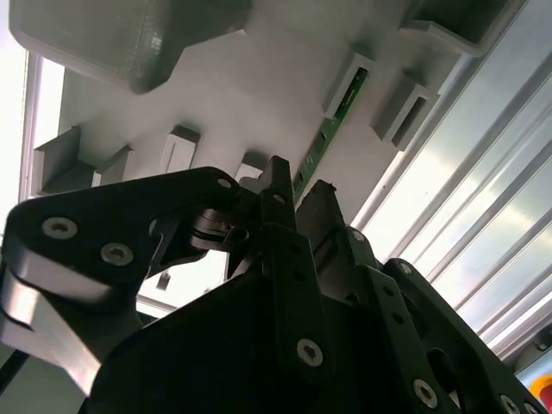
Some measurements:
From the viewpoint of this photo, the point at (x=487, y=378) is 8.2 cm away.
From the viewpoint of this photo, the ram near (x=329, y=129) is 20.1 cm away.
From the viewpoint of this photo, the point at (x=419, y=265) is 27.3 cm away.
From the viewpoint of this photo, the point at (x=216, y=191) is 10.9 cm away.
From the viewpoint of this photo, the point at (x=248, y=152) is 22.1 cm away.
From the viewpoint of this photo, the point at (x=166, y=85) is 20.2 cm away.
